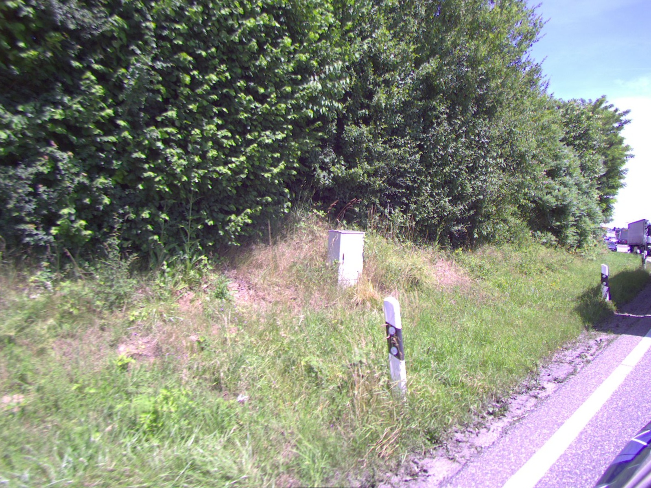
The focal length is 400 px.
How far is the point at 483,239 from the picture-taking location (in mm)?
13254

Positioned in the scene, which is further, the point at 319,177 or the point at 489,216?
the point at 489,216

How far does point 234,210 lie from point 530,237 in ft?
51.9

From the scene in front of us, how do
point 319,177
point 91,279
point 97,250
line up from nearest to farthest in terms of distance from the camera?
point 91,279 → point 97,250 → point 319,177

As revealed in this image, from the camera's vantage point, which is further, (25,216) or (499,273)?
(499,273)

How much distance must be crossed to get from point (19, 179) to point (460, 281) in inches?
332

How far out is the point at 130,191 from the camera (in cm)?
497

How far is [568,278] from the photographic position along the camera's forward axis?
46.0 ft

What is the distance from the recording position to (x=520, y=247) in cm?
1399

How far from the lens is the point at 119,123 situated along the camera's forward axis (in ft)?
14.4

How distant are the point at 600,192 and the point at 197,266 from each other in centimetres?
2362

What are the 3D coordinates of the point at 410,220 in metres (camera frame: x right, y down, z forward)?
(2.12, -0.57, 10.09)

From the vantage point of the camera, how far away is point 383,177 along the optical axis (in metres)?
9.75

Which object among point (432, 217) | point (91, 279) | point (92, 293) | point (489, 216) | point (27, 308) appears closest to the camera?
point (27, 308)

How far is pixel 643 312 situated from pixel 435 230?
492 cm

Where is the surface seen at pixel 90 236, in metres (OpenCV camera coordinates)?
(-2.72, -0.08, 4.63)

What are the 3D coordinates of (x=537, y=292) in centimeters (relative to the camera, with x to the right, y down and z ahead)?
(542, 119, 1042)

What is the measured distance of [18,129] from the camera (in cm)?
413

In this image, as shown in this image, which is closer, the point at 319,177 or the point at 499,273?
the point at 319,177

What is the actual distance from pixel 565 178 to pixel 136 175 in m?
20.0

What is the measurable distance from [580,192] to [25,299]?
23252 millimetres

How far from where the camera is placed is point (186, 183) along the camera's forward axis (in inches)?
211

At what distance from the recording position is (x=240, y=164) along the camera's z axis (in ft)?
18.0
